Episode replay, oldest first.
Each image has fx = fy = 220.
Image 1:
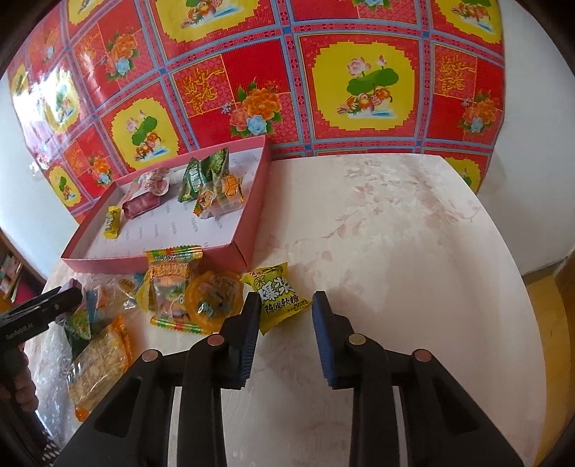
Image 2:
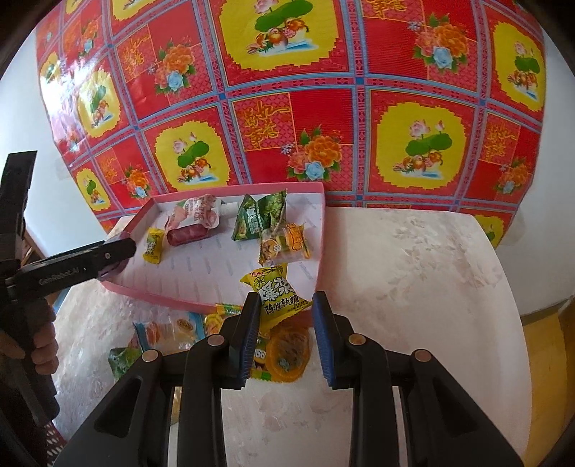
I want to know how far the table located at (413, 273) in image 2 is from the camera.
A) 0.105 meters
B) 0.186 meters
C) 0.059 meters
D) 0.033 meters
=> B
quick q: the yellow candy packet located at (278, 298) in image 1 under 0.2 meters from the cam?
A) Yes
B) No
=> A
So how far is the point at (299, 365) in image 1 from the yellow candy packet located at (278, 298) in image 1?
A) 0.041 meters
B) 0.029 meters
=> A
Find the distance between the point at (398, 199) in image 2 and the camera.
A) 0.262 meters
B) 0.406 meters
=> A
